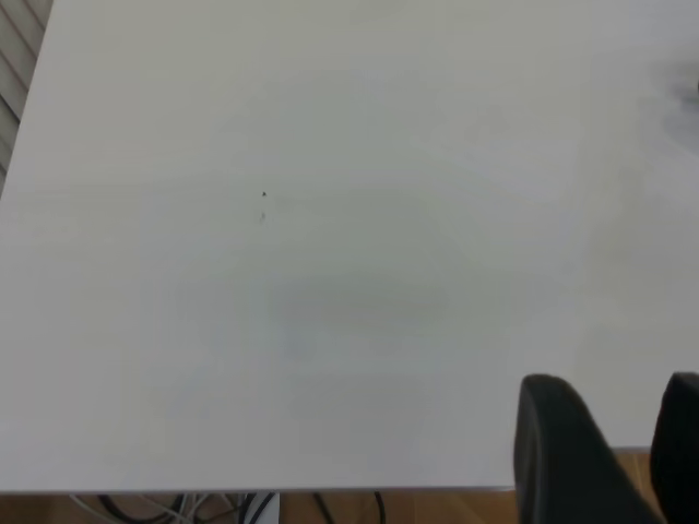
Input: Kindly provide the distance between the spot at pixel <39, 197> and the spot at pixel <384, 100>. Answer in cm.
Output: 30.1 cm
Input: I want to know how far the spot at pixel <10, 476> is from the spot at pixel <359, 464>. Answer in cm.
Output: 23.8 cm
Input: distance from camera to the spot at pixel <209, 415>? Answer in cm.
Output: 47.3 cm
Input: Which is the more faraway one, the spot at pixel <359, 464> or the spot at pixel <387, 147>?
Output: The spot at pixel <387, 147>
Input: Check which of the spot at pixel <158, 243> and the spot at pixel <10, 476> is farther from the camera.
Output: The spot at pixel <158, 243>
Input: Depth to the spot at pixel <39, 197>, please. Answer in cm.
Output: 55.5 cm
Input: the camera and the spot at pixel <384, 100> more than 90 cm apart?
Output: No
